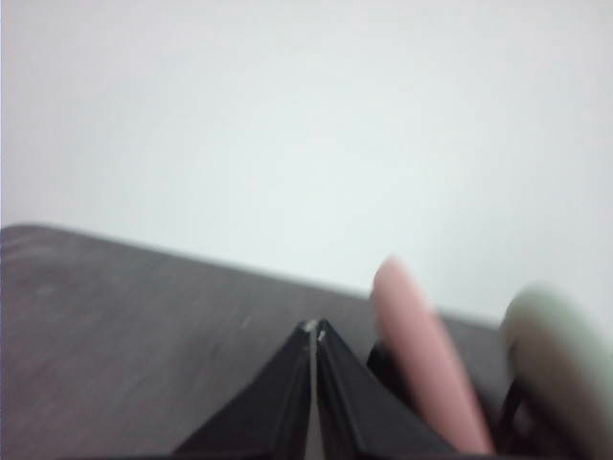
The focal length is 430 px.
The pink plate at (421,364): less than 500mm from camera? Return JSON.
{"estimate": true}

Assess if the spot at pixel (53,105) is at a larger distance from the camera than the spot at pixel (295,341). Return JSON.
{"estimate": true}

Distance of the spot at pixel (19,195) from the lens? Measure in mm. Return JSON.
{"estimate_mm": 693}

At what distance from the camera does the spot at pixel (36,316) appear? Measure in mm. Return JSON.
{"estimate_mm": 454}

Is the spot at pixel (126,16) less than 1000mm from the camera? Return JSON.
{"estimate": true}

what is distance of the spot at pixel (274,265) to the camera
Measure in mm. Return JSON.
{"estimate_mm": 756}

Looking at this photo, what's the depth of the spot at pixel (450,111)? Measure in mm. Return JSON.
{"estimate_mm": 703}

